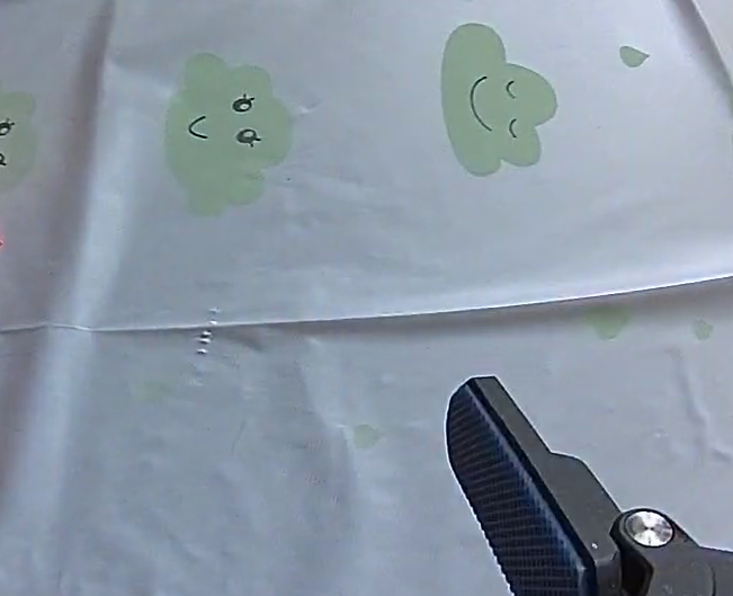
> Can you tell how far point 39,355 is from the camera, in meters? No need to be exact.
Roughly 0.19 meters
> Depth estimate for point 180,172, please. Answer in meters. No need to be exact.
Roughly 0.22 meters
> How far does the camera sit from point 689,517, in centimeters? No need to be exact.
Roughly 18 centimeters
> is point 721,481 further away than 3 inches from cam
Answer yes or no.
Yes
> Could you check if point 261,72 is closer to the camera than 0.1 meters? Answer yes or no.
No
